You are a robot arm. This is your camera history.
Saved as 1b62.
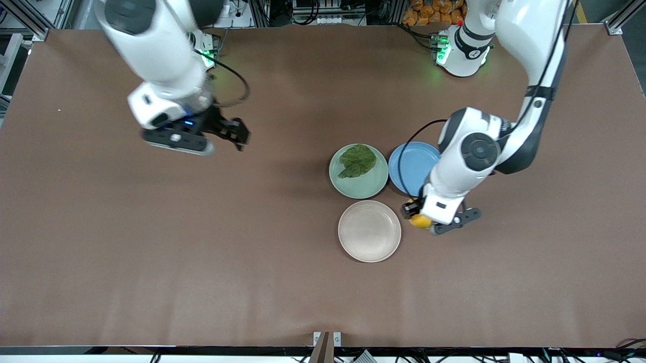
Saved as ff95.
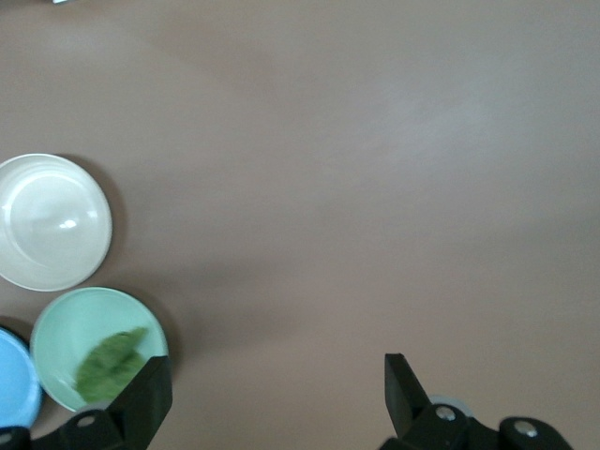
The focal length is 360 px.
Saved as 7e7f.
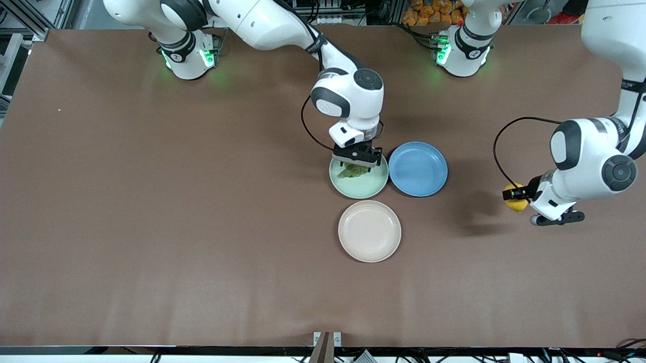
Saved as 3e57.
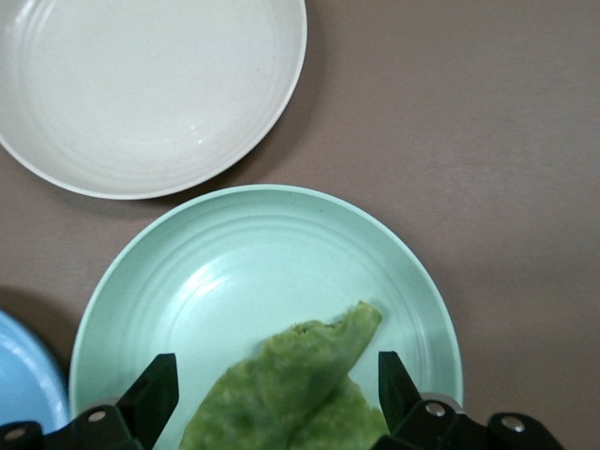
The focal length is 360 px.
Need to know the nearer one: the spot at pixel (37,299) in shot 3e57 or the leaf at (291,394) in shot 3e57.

That's the leaf at (291,394) in shot 3e57.

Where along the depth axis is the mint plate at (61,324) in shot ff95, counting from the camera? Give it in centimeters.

Maybe 52.4 centimeters.

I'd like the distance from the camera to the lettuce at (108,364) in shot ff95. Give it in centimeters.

Depth: 51.6 centimeters.

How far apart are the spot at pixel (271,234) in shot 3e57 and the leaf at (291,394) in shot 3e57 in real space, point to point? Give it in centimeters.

Somewhere around 8.0 centimeters.

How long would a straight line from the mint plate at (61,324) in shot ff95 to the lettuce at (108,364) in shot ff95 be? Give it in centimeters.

They're about 9.1 centimeters apart.

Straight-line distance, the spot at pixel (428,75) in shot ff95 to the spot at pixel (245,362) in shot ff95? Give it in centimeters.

Roughly 49.5 centimeters.

